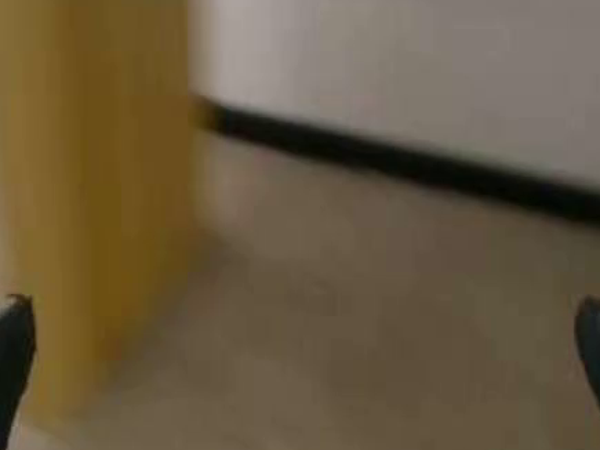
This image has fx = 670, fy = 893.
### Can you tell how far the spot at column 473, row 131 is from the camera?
about 106 centimetres

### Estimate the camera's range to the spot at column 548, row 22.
about 98 centimetres

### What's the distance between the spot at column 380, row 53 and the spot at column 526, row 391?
about 46 centimetres

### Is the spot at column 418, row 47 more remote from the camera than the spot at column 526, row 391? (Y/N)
Y

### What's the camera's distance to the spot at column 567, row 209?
about 105 centimetres

